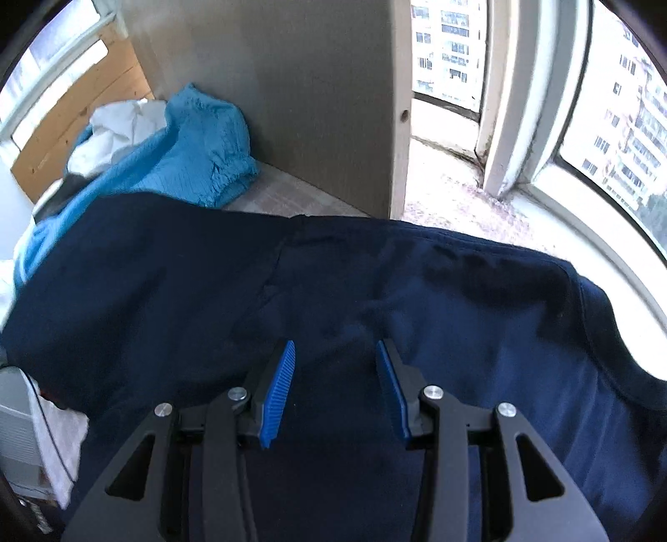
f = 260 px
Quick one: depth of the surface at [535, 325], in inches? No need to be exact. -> Around 5 in.
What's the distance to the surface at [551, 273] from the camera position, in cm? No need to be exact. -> Around 12 cm.
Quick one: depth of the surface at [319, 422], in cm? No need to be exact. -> Around 11 cm.
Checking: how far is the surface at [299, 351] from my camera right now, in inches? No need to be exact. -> Around 5 in.
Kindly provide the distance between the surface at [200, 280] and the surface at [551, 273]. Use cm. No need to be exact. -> Around 23 cm.
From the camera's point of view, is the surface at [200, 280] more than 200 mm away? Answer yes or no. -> No.
